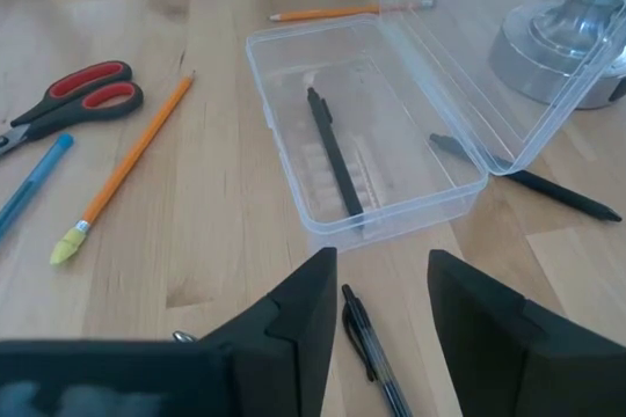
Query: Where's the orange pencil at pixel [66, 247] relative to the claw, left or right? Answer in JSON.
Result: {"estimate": "left"}
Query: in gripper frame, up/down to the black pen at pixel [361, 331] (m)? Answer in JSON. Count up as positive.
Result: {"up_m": -0.085}
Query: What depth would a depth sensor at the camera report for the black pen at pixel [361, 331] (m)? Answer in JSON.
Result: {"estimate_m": 0.214}
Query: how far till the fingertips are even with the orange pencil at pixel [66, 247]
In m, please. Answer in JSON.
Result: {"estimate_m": 0.115}
